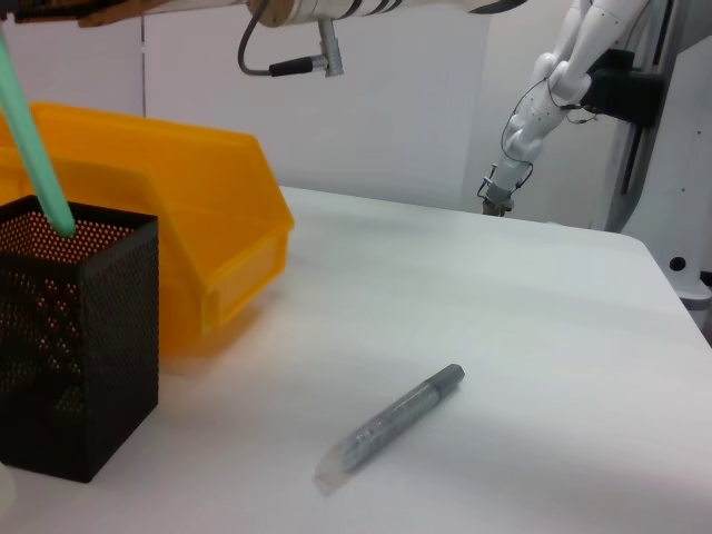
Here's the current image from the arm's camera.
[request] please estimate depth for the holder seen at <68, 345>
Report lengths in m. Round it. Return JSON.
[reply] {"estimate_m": 0.29}
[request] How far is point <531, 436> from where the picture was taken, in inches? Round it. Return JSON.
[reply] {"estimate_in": 15}
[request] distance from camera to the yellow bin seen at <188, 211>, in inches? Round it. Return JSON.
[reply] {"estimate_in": 20}
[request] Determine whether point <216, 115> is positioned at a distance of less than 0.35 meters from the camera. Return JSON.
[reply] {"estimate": false}
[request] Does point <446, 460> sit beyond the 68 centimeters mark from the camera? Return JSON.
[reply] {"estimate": false}
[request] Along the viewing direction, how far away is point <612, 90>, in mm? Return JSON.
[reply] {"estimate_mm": 1838}
